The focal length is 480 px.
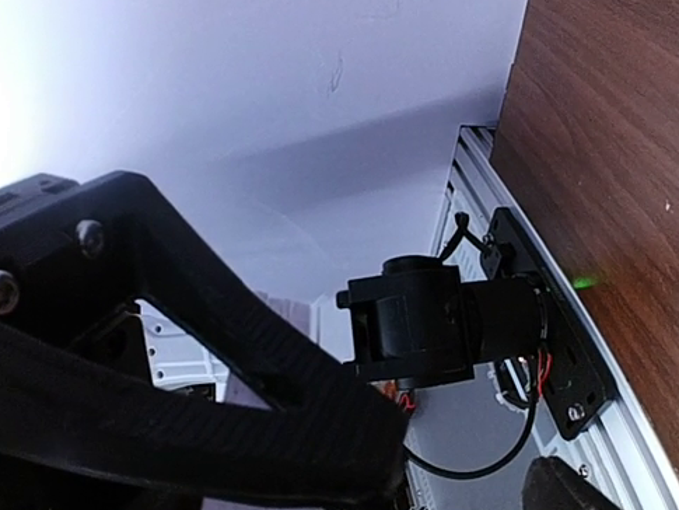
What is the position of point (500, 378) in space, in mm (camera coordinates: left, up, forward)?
(-151, -118, 421)

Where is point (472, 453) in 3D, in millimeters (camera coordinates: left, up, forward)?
(-149, -227, 495)

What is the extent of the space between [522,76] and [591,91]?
9.4cm

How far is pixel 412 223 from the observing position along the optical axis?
57.0 centimetres

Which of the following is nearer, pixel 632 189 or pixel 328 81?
pixel 632 189

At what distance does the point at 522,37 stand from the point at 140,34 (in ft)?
1.09

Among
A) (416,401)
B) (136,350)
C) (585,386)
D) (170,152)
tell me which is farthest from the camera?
(416,401)

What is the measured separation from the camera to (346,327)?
325 millimetres

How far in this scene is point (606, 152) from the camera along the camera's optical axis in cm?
26.1

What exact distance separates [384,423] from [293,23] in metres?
0.40

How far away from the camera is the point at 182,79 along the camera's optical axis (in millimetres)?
408

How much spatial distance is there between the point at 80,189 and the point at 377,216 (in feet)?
1.58

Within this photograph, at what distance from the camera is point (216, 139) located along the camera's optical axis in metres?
0.46

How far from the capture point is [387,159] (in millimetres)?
499

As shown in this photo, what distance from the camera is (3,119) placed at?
40.2 cm

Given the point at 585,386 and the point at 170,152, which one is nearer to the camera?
the point at 585,386

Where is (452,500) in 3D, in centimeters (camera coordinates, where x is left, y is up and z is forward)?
(-14.3, -32.0, 54.9)

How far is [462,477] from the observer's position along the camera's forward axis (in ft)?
1.02

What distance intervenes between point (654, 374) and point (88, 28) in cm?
51.0

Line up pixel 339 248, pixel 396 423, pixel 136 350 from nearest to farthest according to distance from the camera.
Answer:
pixel 396 423 < pixel 136 350 < pixel 339 248

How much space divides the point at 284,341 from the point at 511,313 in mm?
281

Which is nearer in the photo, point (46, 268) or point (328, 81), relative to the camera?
point (46, 268)

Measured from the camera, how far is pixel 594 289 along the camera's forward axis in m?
0.29
